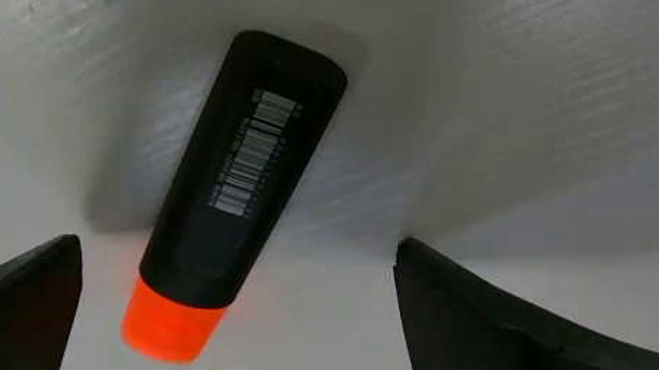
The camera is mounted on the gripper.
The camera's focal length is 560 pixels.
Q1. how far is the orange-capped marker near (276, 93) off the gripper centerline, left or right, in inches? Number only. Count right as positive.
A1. 0.4

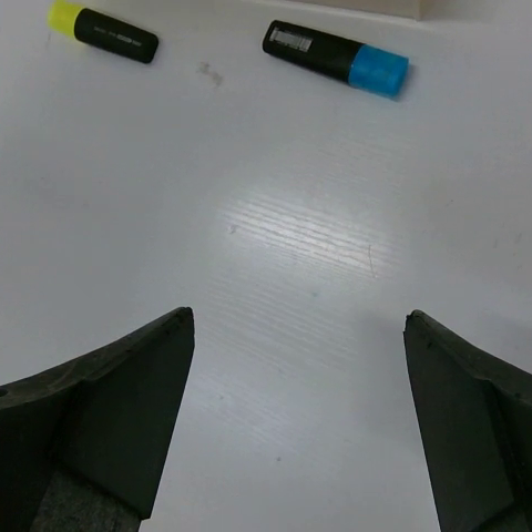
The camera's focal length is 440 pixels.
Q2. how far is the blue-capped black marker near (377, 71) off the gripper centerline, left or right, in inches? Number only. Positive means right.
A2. 1.8

